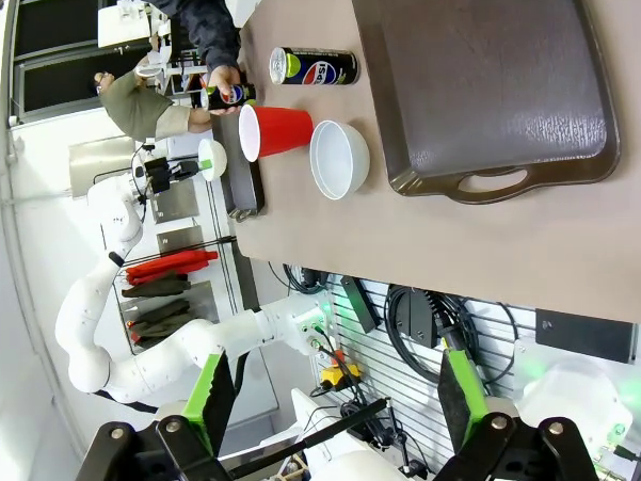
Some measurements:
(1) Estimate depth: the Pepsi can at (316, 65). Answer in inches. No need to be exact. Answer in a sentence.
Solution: The estimated depth of the Pepsi can at (316, 65) from the camera is 18 in.
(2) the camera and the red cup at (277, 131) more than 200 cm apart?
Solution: Nope.
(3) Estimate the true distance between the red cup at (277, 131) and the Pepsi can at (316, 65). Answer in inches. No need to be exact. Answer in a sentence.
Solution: A string stretched from the red cup at (277, 131) to the Pepsi can at (316, 65) would measure 7 in.
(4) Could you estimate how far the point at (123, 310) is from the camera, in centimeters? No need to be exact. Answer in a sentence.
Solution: The range from the camera to the point at (123, 310) is 367 cm.
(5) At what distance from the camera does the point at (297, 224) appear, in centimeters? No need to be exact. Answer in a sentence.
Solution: The camera is separated from the point at (297, 224) by 79 cm.
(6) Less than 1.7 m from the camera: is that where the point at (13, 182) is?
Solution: Nope.
